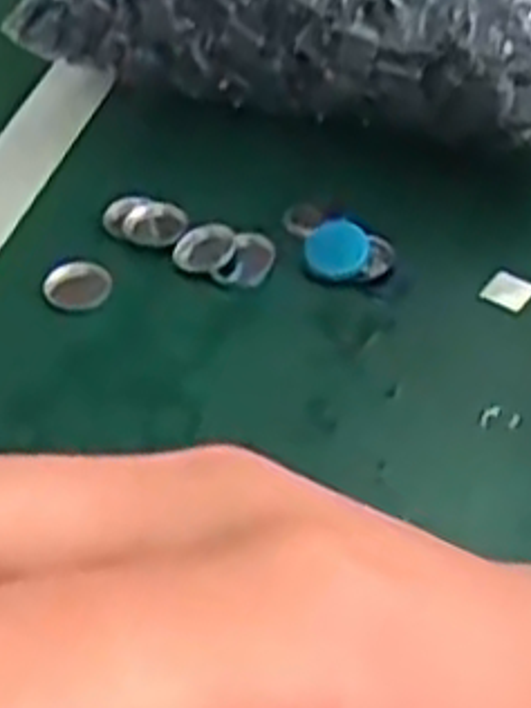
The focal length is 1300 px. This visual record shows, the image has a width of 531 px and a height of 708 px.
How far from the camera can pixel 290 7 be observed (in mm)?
649

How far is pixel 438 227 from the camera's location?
2.350 ft

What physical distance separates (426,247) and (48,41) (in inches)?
9.10

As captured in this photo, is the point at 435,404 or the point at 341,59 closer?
the point at 435,404

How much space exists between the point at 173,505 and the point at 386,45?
0.514 metres

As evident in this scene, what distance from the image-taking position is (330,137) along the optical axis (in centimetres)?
70.3

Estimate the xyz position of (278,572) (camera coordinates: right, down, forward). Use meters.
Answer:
(0.002, 0.025, 0.150)

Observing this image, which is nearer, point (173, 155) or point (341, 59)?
point (341, 59)

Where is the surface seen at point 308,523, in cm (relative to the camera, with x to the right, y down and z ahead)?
(0.5, 2.1, 15.9)

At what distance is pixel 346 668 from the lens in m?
0.148

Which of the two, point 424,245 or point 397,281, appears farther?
point 424,245

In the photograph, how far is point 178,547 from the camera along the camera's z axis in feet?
0.502

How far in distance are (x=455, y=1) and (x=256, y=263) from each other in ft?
0.515

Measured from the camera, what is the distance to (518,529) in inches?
20.27

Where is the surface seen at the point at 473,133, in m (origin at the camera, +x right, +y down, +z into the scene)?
(0.104, -0.110, 0.653)

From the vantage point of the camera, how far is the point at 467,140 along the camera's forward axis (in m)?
0.658

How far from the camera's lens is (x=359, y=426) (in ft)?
1.825

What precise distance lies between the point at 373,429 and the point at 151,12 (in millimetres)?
256

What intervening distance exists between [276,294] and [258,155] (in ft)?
0.436

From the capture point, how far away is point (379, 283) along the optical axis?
627 mm

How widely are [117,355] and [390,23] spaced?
209 mm

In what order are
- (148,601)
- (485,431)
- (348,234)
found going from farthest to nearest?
(348,234)
(485,431)
(148,601)

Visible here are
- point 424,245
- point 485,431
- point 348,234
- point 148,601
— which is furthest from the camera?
point 424,245
